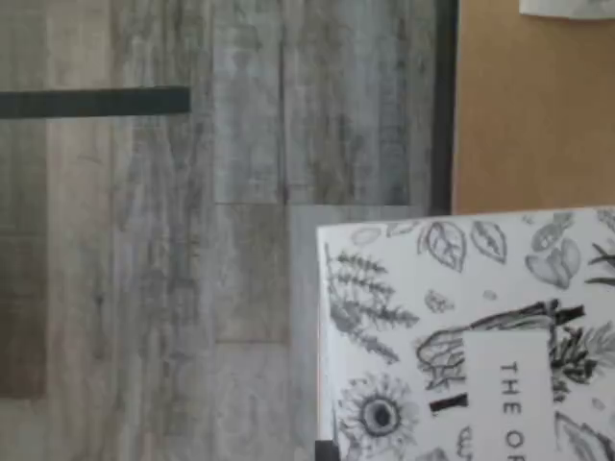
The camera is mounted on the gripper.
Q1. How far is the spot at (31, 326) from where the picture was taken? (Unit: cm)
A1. The depth is 41.3 cm.

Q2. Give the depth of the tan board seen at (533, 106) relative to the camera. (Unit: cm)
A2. Roughly 32.0 cm.

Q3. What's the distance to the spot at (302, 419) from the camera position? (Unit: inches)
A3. It's roughly 15.9 in from the lens.

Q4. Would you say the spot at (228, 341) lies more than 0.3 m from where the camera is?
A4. Yes.

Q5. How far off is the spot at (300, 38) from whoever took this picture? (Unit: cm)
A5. It's about 39.9 cm away.

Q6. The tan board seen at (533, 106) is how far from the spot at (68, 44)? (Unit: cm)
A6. My estimate is 31.1 cm.

